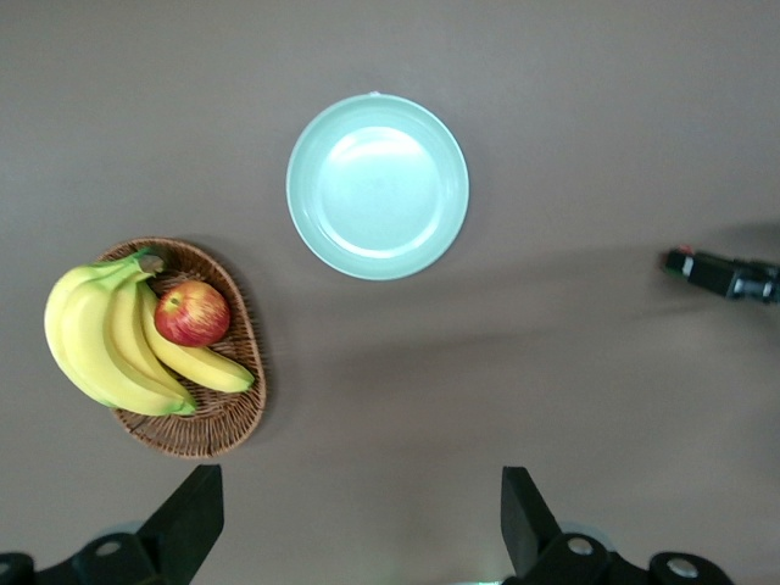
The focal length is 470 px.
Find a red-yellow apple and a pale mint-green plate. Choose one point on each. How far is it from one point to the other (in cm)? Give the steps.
Red-yellow apple: pixel (193, 313), depth ≈ 51.0 cm
Pale mint-green plate: pixel (378, 176), depth ≈ 52.5 cm
Offset across the image ≈ 25.2 cm
Depth offset = 52.5 − 51.0 = 1.5 cm
Total distance = √(offset across the image² + depth offset²) = √(25.2² + 1.5²) = 25.2 cm
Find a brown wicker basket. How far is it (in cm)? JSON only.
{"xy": [223, 421], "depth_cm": 59.4}
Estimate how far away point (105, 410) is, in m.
0.618
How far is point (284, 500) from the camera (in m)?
0.639
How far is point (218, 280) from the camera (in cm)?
53.8
